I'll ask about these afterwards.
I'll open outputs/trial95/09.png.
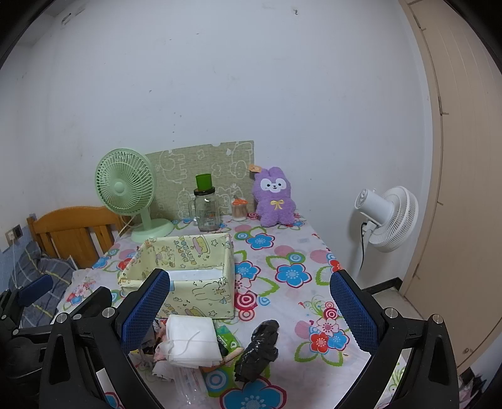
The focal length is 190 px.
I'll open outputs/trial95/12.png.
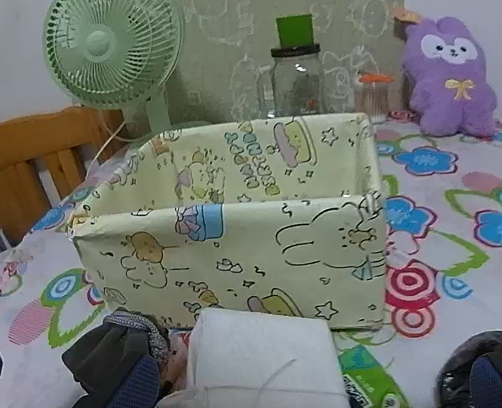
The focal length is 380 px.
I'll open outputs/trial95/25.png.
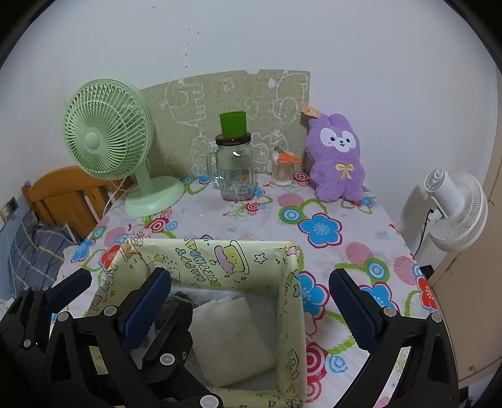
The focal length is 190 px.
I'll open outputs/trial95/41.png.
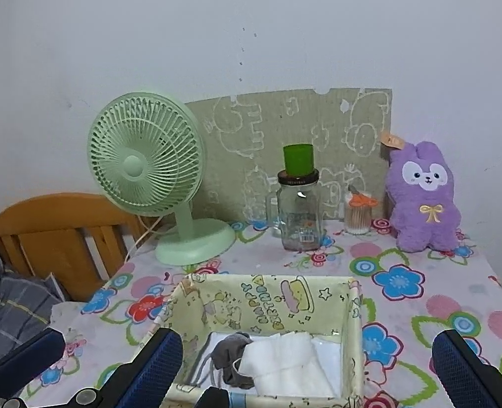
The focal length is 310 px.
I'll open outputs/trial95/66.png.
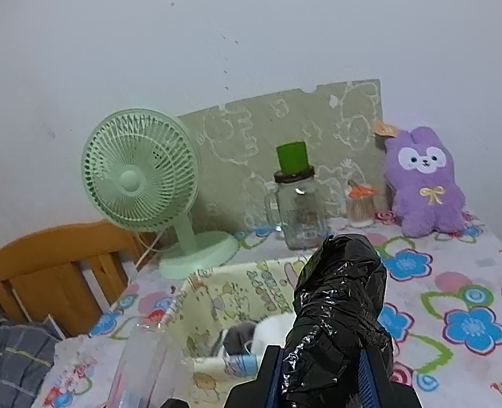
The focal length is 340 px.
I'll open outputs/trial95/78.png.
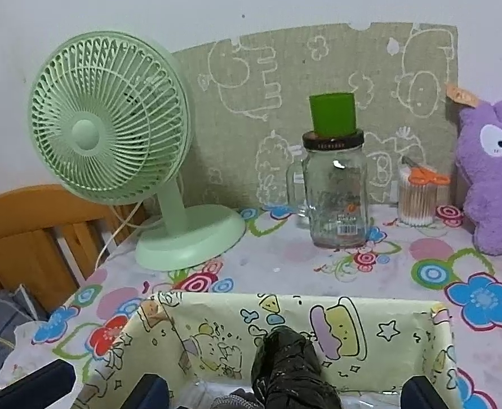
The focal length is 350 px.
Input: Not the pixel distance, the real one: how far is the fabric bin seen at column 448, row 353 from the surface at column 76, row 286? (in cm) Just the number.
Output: 88.2
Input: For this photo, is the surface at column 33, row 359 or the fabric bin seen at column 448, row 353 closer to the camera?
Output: fabric bin seen at column 448, row 353
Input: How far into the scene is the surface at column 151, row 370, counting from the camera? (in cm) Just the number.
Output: 20.7
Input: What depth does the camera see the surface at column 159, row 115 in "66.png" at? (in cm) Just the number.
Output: 50.1
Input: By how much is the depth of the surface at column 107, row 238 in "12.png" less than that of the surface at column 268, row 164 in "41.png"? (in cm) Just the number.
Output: 43.6
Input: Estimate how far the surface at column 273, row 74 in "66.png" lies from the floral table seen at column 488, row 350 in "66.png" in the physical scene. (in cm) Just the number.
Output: 59.8
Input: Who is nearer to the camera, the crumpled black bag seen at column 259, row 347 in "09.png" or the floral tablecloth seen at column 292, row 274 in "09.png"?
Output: crumpled black bag
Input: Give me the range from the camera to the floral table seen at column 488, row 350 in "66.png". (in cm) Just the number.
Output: 26.2
